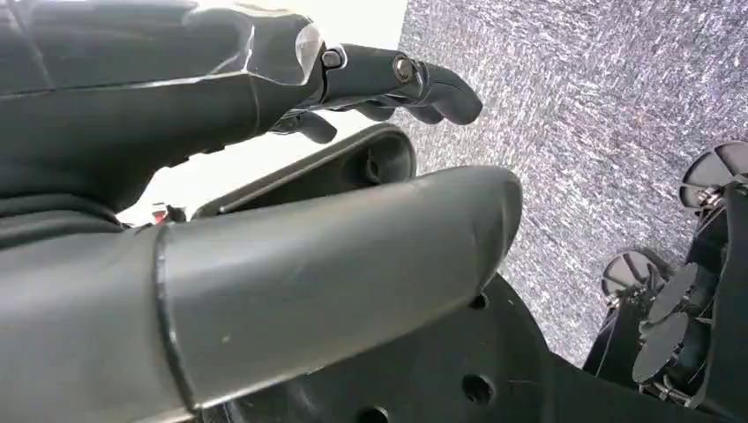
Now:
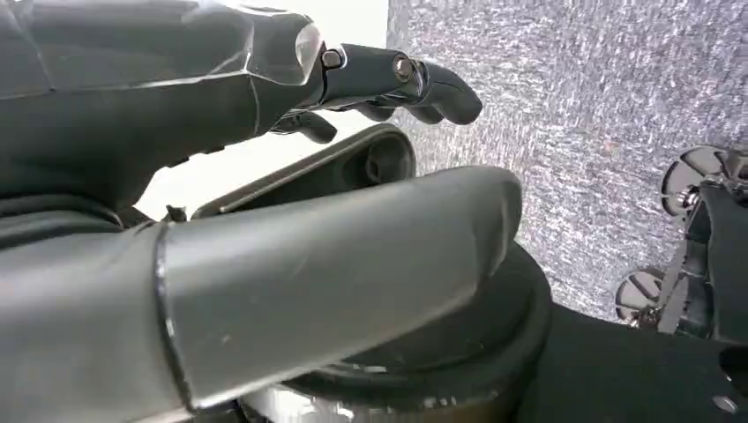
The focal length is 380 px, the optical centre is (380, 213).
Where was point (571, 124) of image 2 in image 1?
[608, 84]
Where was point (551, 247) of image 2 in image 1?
[554, 207]
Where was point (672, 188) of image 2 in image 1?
[695, 178]
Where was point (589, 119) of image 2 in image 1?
[630, 83]
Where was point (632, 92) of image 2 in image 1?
[687, 62]
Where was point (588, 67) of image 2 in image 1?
[646, 21]
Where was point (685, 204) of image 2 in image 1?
[704, 203]
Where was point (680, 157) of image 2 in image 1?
[715, 148]
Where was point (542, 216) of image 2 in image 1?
[552, 175]
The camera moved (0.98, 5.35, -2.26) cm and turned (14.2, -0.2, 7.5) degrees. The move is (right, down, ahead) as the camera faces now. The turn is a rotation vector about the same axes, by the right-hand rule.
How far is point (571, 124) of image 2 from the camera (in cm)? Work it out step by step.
Same point in image 1: (608, 84)
Lens distortion: small
With the camera's turn undone = (608, 84) rotated by (-14.2, 0.2, -7.5) degrees = (585, 156)
Shift in y = 156 - 124 = 32 px
Pixels from centre = 156 - 213 = -57 px
Depth = (focal length * move down - pixels from centre * move ahead) / shift = (380 * 5.35 - (-57) * (-2.26)) / 32 = (2033 - 128.82) / 32 = 1904.18 / 32 = 59.5 cm
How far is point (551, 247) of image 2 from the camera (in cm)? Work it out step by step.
Same point in image 1: (554, 207)
Lens distortion: small
With the camera's turn undone = (554, 207) rotated by (-14.2, 0.2, -7.5) degrees = (563, 279)
Shift in y = 279 - 247 = 32 px
Pixels from centre = 279 - 213 = 66 px
Depth = (focal length * move down - pixels from centre * move ahead) / shift = (380 * 5.35 - 66 * (-2.26)) / 32 = (2033 - (-149.16)) / 32 = 2182.16 / 32 = 68.2 cm
